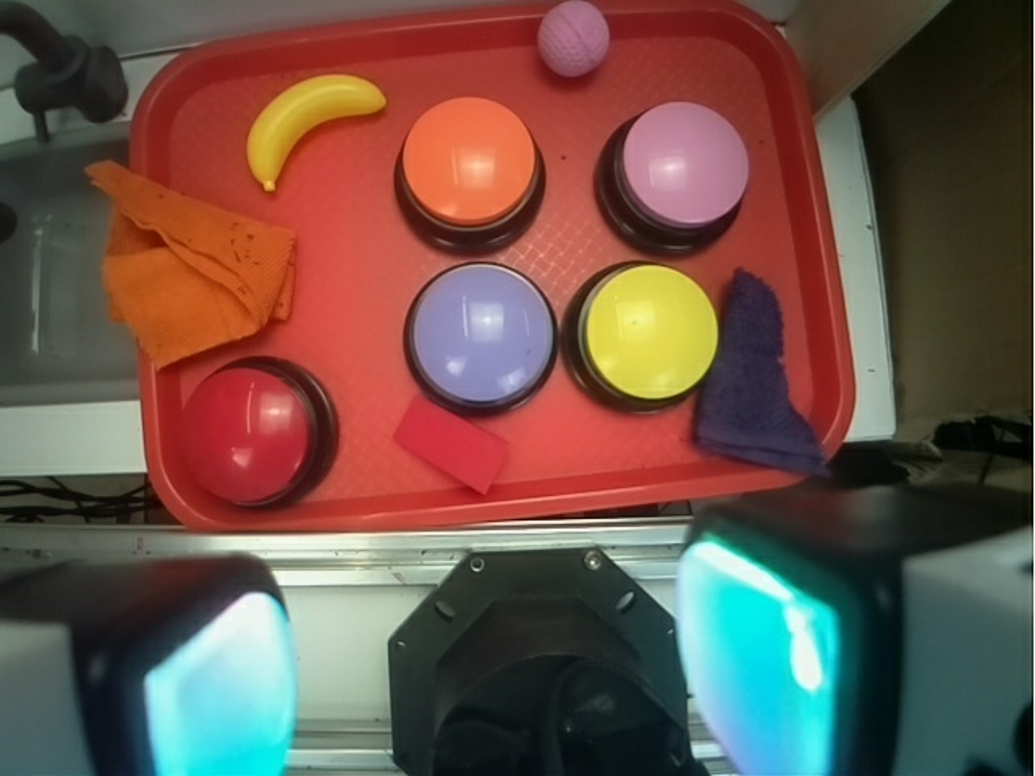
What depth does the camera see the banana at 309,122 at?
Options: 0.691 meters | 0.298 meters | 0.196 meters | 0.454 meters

0.298 meters

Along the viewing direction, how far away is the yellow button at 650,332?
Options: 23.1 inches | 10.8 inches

10.8 inches

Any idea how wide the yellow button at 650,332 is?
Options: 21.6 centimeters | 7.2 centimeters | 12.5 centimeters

7.2 centimeters

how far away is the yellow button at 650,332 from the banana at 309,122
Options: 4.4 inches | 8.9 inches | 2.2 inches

8.9 inches

